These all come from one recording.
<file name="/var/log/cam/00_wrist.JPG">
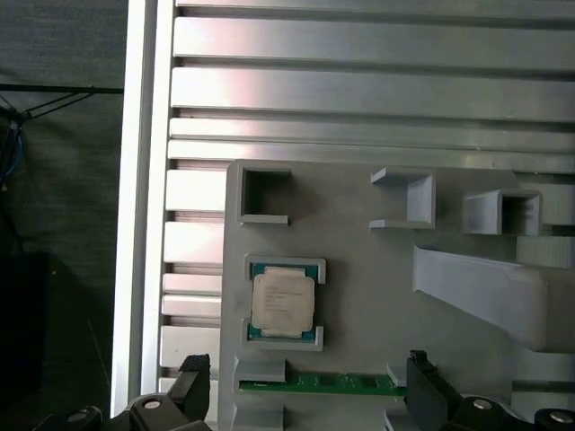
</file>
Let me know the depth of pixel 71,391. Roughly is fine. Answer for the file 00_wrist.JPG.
44 in
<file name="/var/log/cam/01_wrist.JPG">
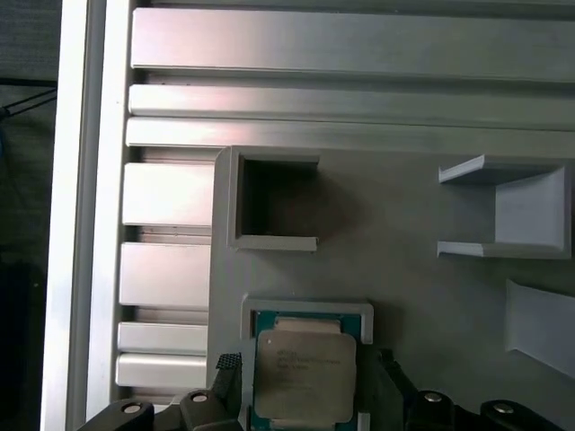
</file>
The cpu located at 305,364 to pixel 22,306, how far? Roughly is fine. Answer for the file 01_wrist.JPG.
46 in
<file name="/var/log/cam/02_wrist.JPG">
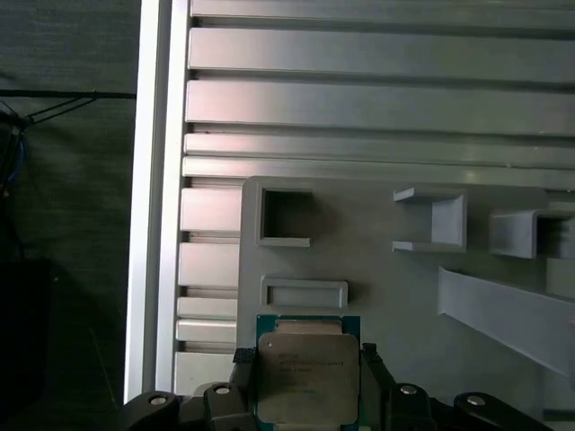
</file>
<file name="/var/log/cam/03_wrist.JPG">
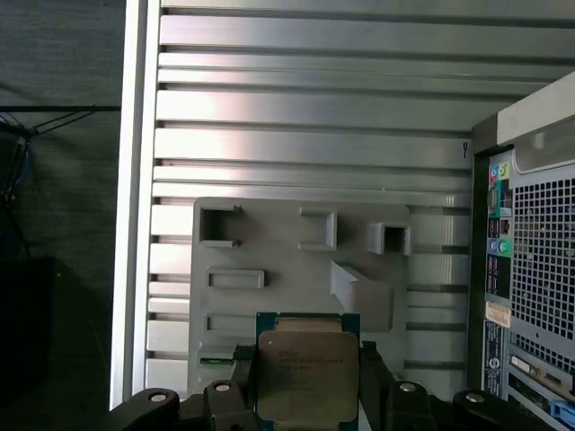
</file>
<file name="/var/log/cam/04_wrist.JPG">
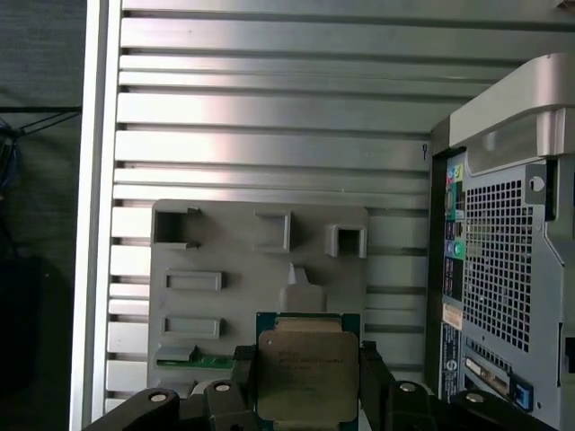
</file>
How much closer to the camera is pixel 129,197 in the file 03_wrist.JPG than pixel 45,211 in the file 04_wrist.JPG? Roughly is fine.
34 in
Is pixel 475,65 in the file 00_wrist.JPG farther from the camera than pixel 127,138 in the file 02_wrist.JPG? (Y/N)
N
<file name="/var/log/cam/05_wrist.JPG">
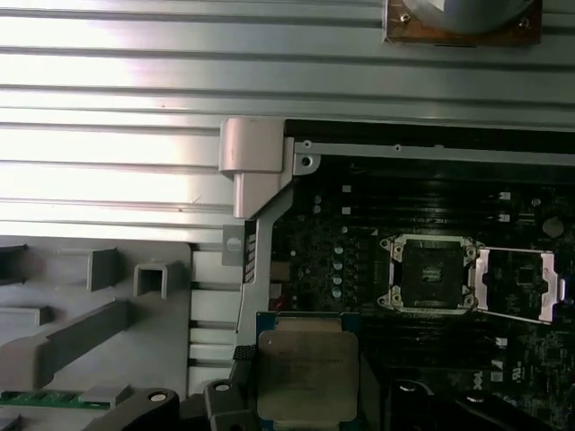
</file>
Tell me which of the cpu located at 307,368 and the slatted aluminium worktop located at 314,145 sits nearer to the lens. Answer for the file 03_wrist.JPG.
the cpu
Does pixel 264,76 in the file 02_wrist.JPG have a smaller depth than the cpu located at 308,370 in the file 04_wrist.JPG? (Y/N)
N
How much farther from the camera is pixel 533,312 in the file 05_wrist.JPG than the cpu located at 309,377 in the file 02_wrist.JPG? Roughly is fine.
8 in
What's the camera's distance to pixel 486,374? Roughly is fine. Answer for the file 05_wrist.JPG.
13 in
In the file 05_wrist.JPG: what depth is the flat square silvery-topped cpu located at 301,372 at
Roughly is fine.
6 in
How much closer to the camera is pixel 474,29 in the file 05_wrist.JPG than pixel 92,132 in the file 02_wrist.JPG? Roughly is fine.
31 in
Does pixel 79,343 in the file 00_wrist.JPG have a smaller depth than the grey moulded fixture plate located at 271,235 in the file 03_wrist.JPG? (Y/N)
N
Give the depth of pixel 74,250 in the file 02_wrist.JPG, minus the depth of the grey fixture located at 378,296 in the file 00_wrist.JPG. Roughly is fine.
34 in
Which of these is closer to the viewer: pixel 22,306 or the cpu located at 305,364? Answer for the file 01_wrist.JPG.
the cpu located at 305,364
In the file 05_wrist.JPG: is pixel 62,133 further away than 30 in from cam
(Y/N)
N
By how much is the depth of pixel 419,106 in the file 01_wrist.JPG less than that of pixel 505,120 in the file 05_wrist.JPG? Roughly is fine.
8 in
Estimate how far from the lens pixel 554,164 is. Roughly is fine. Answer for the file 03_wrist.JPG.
10 in
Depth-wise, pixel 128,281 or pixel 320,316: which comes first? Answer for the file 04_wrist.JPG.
pixel 320,316
